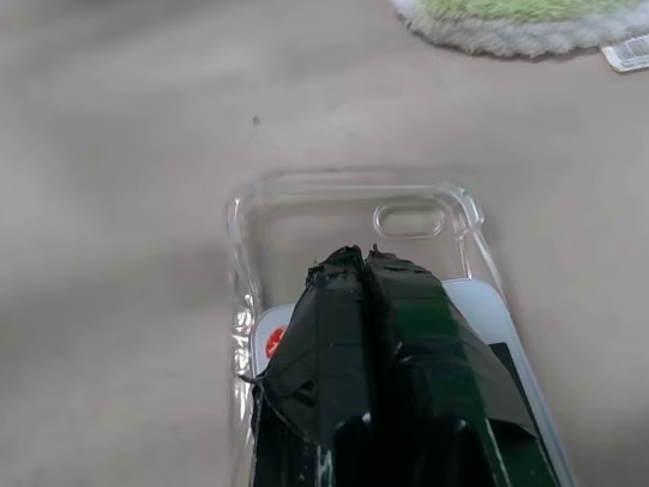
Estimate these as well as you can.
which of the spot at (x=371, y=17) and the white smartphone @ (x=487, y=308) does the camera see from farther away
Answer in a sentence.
It's the spot at (x=371, y=17).
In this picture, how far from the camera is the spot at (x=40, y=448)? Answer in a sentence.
I'd estimate 9.2 cm.
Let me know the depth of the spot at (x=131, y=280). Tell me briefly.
Somewhere near 10.7 cm.
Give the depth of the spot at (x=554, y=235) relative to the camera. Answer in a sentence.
It's roughly 10.7 cm from the lens.
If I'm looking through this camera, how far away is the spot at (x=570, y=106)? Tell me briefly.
Depth: 12.0 cm.
